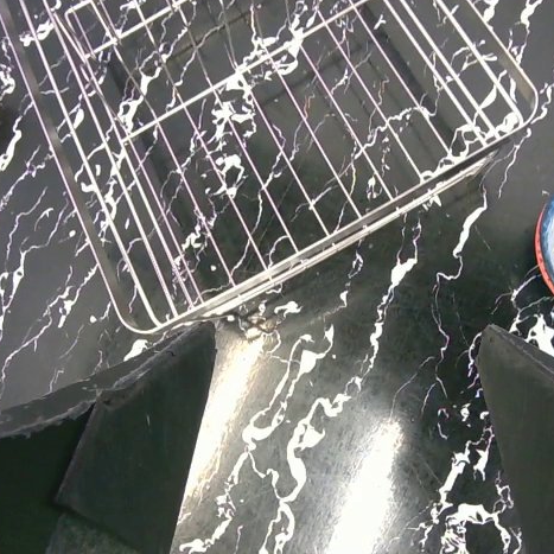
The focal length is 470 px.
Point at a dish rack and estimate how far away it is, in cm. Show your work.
Location: (239, 129)
Edges: (60, 168), (470, 3)
Span in the image = √((470 − 60)² + (168 − 3)²) = 442 px
Actual span ≈ 43.5 cm
Distance = focal length × actual span / span in the image = 470 × 43.5 / 442 = 46.3 cm
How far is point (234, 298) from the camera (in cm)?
41.3
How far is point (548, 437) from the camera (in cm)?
9.5
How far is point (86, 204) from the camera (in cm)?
45.6
